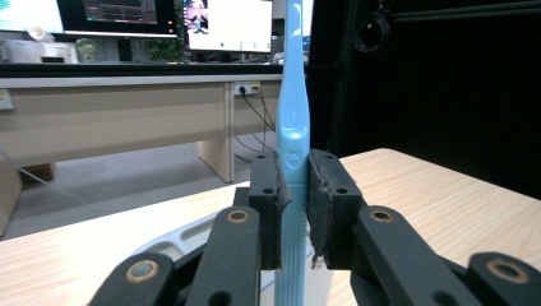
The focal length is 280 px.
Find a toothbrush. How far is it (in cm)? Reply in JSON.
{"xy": [294, 111], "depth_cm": 9.4}
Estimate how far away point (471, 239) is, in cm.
37.1
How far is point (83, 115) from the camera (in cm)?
124.2
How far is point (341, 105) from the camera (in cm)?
143.7
